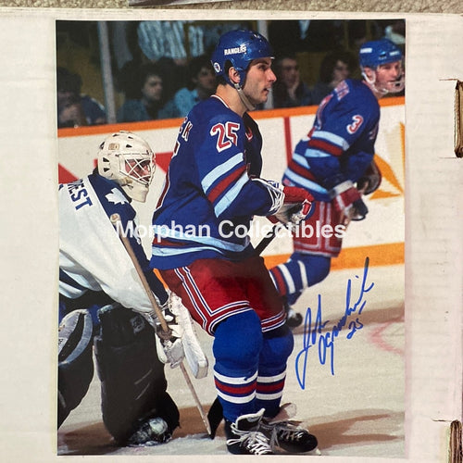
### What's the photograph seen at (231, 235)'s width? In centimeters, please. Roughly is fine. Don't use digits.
Twenty centimetres

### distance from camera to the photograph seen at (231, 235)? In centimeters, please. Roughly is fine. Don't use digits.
Sixty-nine centimetres

